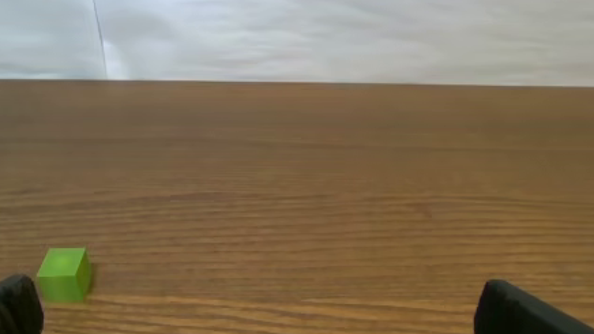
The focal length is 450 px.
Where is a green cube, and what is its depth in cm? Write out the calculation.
Pixel: (66, 273)
Opposite edges: (36, 276), (90, 274)
Apparent span = √((90 − 36)² + (276 − 274)²) = 54 px
Actual span ≈ 3.4 cm
Distance from the camera = focal length × actual span ÷ apparent span = 450 × 3.4 ÷ 54 = 28.3 cm
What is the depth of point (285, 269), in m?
0.333
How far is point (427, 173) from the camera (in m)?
0.435
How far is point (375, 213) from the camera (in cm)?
38.6
